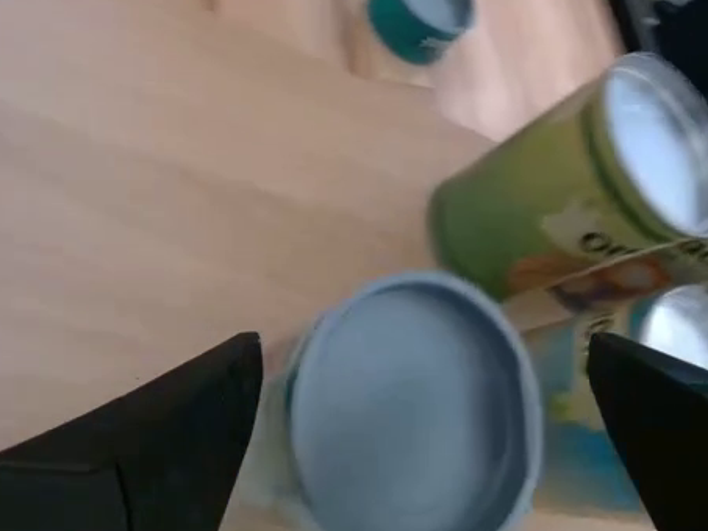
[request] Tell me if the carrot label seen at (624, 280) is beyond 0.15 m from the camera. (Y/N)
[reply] Y.
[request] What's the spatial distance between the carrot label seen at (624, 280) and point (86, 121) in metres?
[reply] Roughly 0.229 m in a straight line.
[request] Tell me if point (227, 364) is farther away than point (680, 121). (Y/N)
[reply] N.
